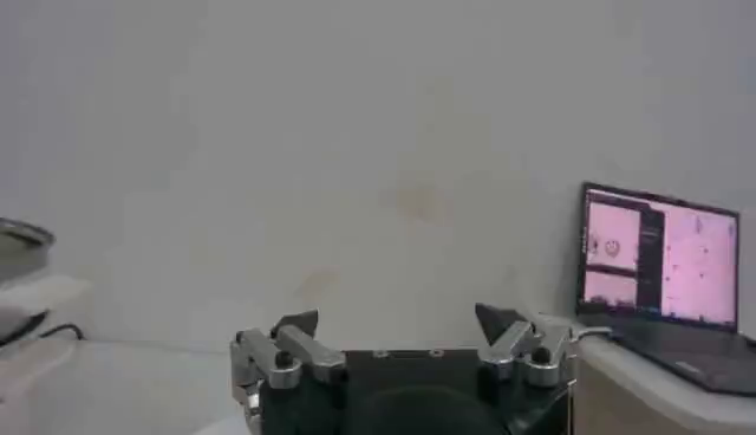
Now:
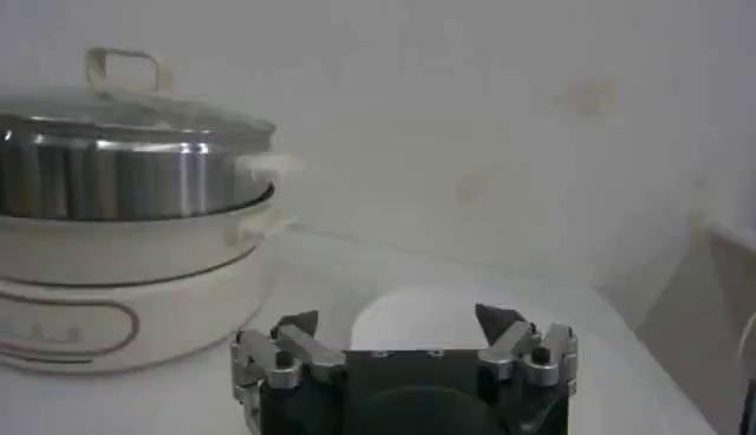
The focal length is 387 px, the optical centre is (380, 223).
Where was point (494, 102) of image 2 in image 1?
[332, 203]
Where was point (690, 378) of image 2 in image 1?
out of view
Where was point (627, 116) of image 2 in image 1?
[449, 218]
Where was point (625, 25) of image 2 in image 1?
[440, 142]
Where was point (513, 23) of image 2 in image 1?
[346, 132]
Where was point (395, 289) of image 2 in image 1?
[221, 412]
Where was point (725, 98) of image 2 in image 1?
[519, 206]
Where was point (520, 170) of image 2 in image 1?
[360, 268]
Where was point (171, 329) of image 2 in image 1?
out of view
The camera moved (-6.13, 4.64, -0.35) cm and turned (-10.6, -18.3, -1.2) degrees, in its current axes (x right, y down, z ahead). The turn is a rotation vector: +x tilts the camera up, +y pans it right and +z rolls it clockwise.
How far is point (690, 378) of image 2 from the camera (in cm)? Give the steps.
Same point in image 1: out of view, so can't triangulate
Depth by eye ≈ 69.2 cm
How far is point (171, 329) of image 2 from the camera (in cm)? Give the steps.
Same point in image 1: out of view, so can't triangulate
Depth by eye ≈ 35.4 cm
